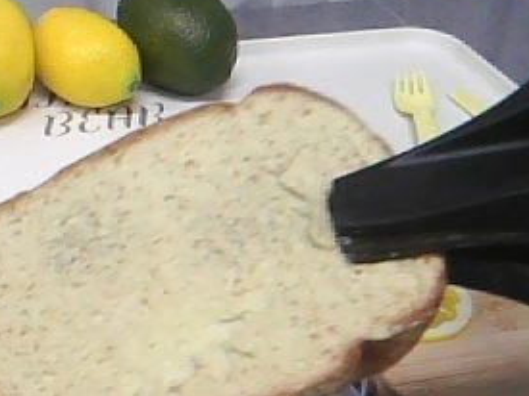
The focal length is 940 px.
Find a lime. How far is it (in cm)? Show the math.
Location: (181, 25)
Edges: (142, 51), (229, 12)
Size in pixels = √((229 - 142)² + (51 - 12)²) = 95 px
Real size ≈ 6.0 cm
Distance from the camera = focal length · real size / size in pixels = 940 · 6.0 / 95 = 59.4 cm
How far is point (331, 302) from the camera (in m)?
0.25
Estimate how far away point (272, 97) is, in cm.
29.4
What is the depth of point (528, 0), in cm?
77.6
